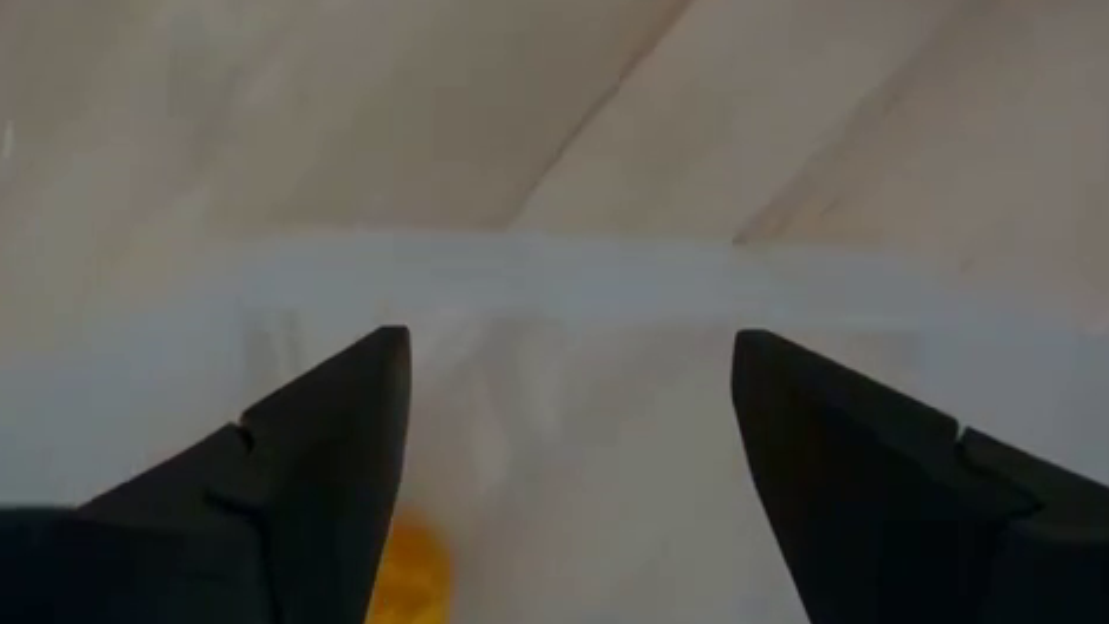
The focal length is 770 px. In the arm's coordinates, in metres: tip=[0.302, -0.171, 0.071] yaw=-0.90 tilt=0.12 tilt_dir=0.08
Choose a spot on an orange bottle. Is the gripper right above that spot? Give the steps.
Orange bottle: at (417, 578)
Spot straight below the gripper: (529, 229)
Gap right in the image ≈ -0.031 m
Gap up in the image ≈ -0.093 m
Image right, in the arm's axes = (cos(yaw), sin(yaw)) = (cos(-0.90), sin(-0.90)) = (0.622, -0.783)
Image up, in the arm's axes = (-sin(yaw), cos(yaw)) = (0.783, 0.622)
Move = gap right × image right + gap up × image up = -0.031 × (0.622, -0.783) + (-0.093) × (0.783, 0.622) = (-0.092, -0.034) m
New position = tip + move = (0.302, -0.171) + (-0.092, -0.034) = (0.210, -0.205) m
Length of the move = √((-0.092)² + (-0.034)²) = 0.098 m
Lined up (within 0.02 m)? 0.098 ≥ 0.02, so no
